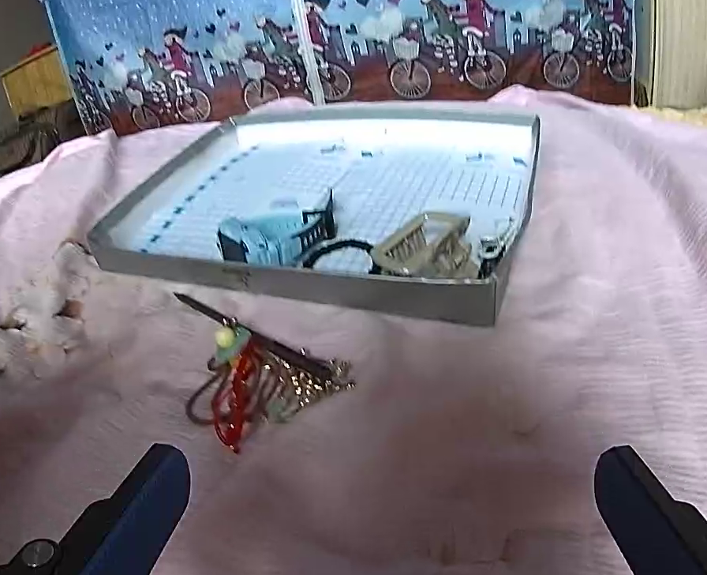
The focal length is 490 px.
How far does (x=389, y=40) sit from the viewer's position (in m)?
0.975

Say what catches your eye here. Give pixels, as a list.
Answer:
- red cord (235, 409)
- small gold-coloured chain (322, 385)
- black elastic hair band (339, 253)

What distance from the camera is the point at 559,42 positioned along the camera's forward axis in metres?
0.920

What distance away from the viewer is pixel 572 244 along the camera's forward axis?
0.964ft

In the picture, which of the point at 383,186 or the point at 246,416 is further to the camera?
the point at 383,186

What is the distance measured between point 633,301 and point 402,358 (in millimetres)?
137

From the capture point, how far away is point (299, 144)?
1.634 ft

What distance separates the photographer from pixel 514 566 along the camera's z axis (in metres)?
0.140

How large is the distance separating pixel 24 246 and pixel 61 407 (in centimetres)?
28.4

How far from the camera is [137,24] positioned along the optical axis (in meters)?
1.023

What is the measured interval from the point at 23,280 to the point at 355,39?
0.868 meters

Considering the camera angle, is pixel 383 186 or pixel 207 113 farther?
pixel 207 113

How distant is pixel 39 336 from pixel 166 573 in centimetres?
24.9

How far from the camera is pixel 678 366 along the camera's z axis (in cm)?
19.7

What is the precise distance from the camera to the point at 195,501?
0.184 metres

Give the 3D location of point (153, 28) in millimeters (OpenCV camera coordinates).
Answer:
(-514, -653, 1028)

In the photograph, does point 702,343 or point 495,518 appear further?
point 702,343

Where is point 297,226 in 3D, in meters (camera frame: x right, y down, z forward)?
(-0.039, -0.042, 0.335)
